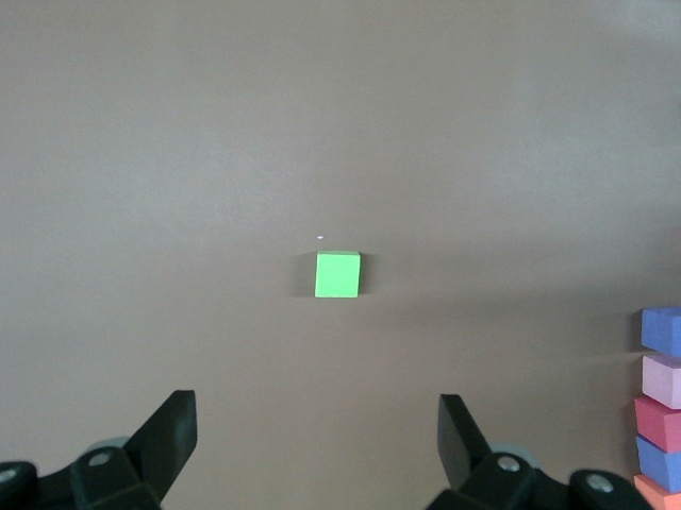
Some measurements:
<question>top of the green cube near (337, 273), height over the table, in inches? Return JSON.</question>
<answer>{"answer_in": 2}</answer>
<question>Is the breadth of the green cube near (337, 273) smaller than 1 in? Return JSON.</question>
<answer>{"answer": false}</answer>
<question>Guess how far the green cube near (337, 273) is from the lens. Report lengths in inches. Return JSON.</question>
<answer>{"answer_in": 22}</answer>
